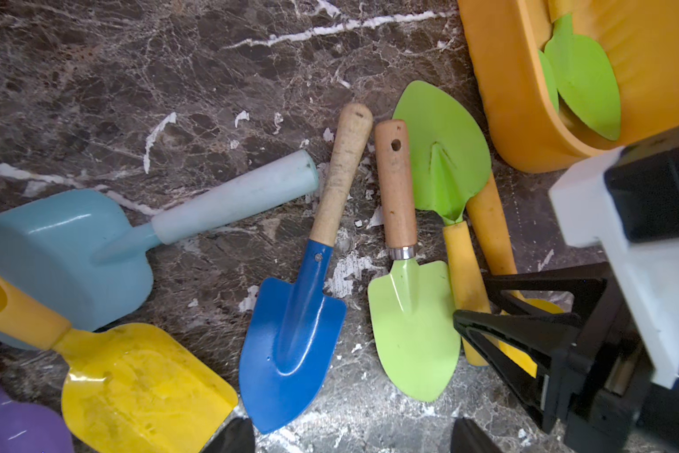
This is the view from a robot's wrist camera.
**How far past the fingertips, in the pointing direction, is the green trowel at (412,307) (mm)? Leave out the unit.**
124

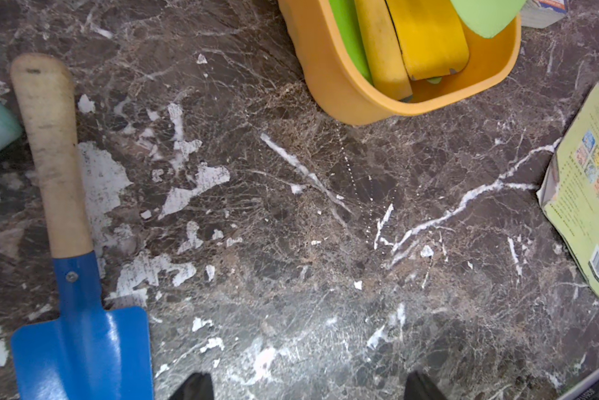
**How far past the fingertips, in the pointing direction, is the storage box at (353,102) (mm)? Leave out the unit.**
135

